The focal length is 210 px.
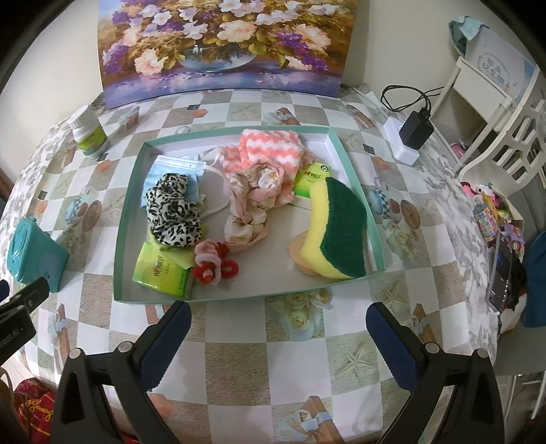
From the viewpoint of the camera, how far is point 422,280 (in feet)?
0.786

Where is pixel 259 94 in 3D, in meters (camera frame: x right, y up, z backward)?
(-0.035, 0.306, -0.363)

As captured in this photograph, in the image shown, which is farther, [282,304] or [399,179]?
[399,179]

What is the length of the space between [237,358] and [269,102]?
420 mm

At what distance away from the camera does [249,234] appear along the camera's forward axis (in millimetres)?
209

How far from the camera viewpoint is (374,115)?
15.16 inches

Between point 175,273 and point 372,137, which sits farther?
point 372,137

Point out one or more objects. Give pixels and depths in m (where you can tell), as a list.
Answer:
- red-and-pink hair tie (215, 265)
- yellow-green sponge (338, 232): 0.190 m
- white chair (495, 113)
- leopard-print scrunchie (174, 212): 0.180 m
- white pill bottle (89, 137)
- pink-and-white knit cloth (270, 150): 0.228 m

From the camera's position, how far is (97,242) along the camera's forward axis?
21.0 centimetres

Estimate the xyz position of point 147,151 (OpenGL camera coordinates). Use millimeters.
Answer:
(-197, 137, -256)

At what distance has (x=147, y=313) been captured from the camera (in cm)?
18.7

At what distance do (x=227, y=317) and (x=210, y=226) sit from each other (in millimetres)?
103

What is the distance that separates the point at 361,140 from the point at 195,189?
0.299m

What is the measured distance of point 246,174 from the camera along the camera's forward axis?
214 mm

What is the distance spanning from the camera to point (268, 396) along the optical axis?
0.535 feet

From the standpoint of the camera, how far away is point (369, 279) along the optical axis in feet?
0.762

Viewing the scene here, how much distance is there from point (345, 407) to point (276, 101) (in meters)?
0.497

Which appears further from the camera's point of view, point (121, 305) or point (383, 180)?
point (383, 180)
